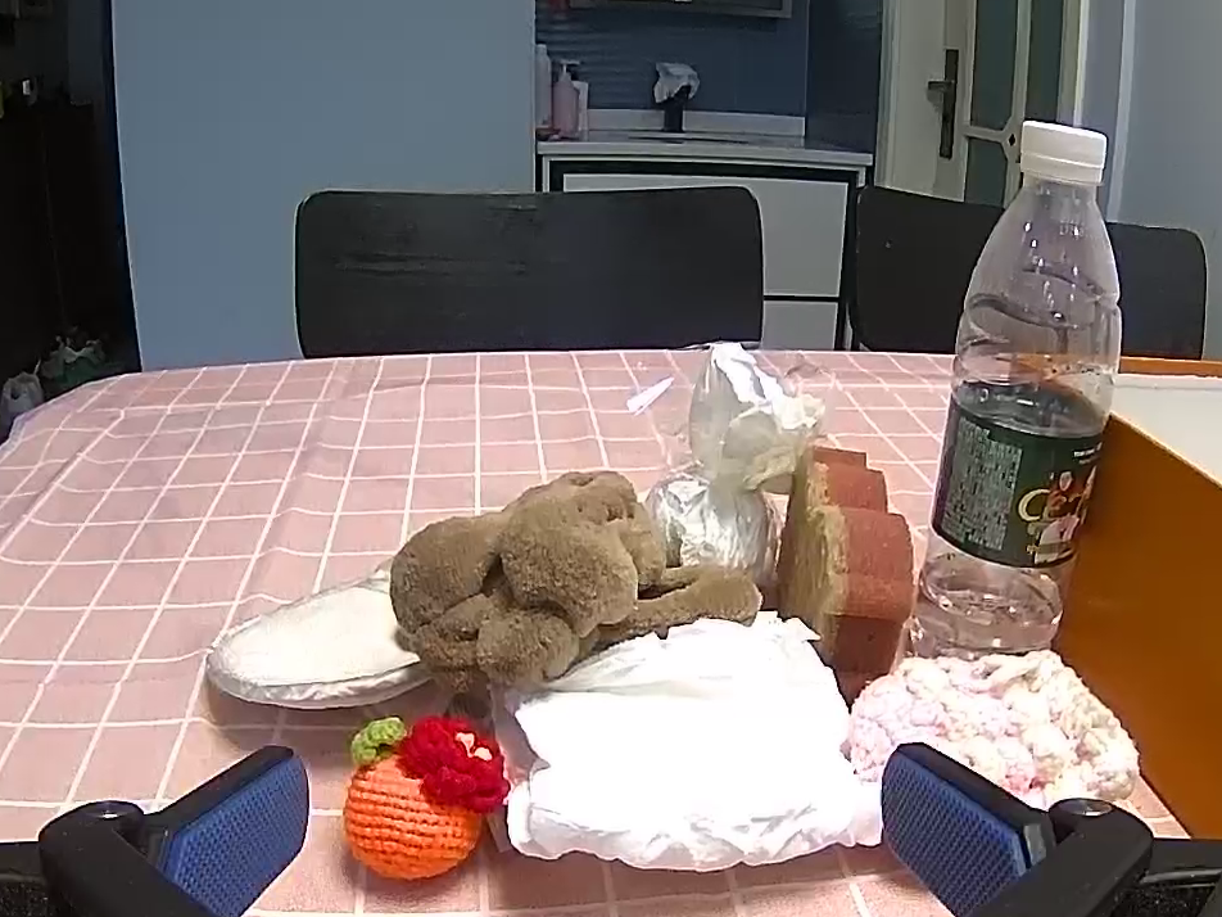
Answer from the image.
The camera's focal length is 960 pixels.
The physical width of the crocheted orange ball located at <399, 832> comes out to 38 mm.
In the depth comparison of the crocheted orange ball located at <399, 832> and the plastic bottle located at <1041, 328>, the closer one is the crocheted orange ball.
